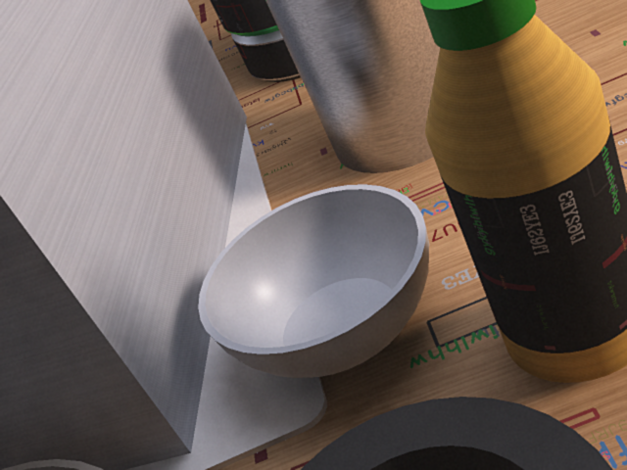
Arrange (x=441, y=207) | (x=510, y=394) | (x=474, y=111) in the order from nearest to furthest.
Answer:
(x=474, y=111) → (x=510, y=394) → (x=441, y=207)

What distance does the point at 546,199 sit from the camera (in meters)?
0.26

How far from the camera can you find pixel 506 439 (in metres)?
0.27

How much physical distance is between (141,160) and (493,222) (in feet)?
0.57

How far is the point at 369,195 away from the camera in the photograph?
0.37m

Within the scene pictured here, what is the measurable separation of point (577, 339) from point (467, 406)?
4.3 centimetres

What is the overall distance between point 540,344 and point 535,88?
94mm

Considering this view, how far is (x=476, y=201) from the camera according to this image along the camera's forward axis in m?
0.27

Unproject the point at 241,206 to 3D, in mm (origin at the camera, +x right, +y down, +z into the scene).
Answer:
(-38, -15, 477)

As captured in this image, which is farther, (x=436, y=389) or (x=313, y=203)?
(x=313, y=203)

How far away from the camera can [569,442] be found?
261 mm

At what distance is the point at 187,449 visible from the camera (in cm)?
34.8

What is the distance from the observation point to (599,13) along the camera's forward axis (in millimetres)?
493

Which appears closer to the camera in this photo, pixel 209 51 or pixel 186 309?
pixel 186 309

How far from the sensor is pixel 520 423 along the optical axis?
273 millimetres

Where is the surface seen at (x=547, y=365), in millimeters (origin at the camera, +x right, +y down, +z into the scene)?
(80, 45, 307)

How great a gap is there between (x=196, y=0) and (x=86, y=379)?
0.52 metres
